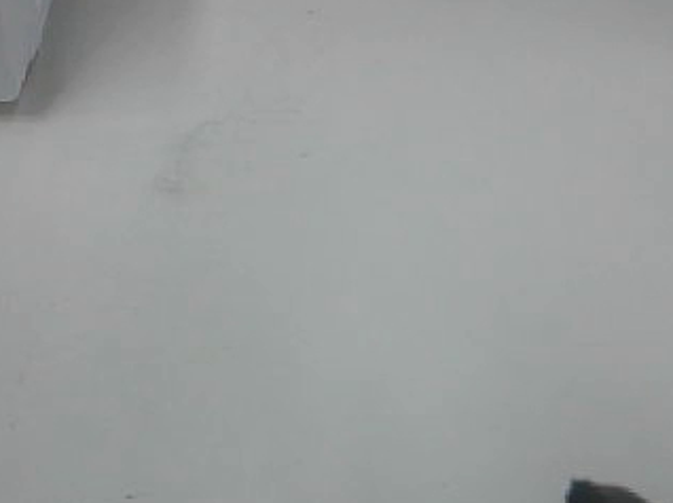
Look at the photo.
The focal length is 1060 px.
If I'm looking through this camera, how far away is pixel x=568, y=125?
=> Around 21.5 in.
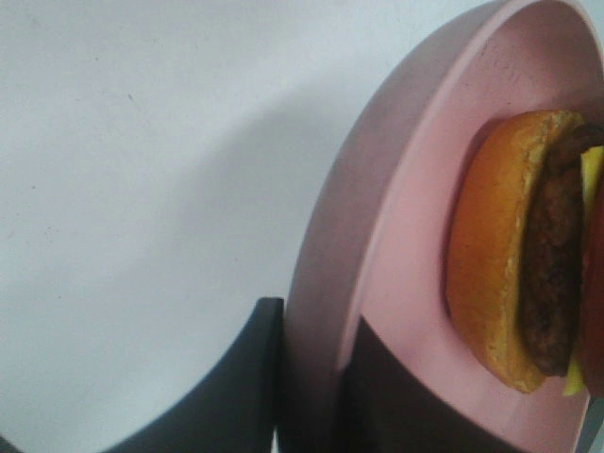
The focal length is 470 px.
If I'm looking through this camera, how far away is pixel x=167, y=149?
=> Around 9.9 in.
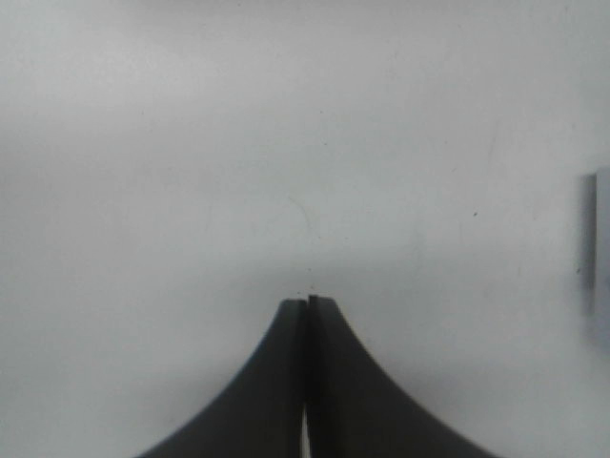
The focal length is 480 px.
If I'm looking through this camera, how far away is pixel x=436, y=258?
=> Around 10.0 in.
